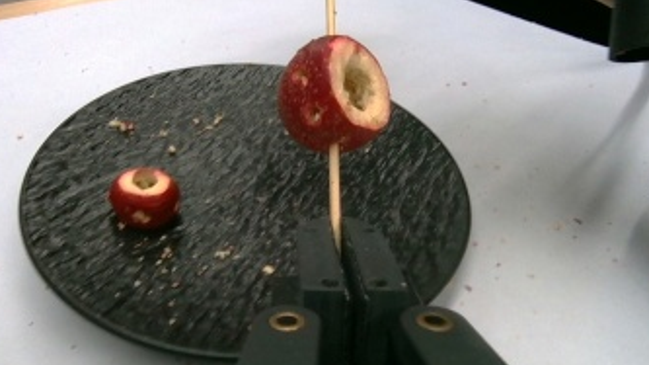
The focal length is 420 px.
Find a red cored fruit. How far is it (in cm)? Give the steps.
Location: (334, 92)
Edge pixels: (335, 36), (335, 141)
Apparent size = 141 - 36 = 105 px
Real size ≈ 2.2 cm
Depth = focal length · real size / apparent size = 420 · 2.2 / 105 = 8.8 cm
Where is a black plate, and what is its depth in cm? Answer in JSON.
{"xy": [170, 285], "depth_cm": 16.4}
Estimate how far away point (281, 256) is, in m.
0.18
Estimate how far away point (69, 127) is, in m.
0.22
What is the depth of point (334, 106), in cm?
8.6
